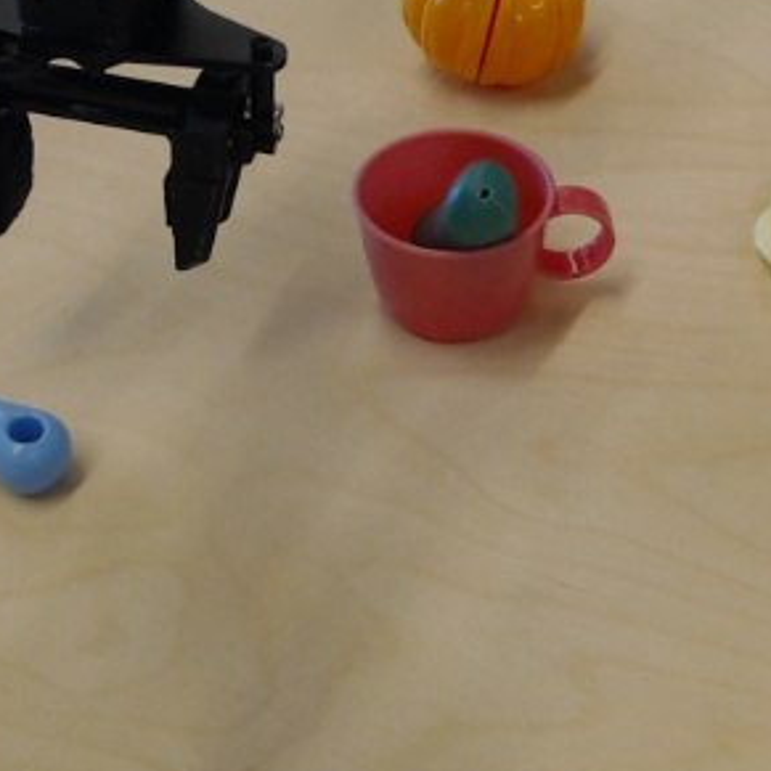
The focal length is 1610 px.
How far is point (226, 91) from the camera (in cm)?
41.4
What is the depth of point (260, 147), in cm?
42.2
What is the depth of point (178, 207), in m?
0.431
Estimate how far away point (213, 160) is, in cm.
41.6
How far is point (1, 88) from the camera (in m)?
0.427
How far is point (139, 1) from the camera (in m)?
0.403
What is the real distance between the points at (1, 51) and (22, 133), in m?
0.030
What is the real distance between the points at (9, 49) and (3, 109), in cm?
1.6
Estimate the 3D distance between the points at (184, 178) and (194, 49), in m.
0.034
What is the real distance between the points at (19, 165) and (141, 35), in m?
0.069
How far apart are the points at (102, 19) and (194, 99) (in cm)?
3.6
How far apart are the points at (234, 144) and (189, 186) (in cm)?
1.6
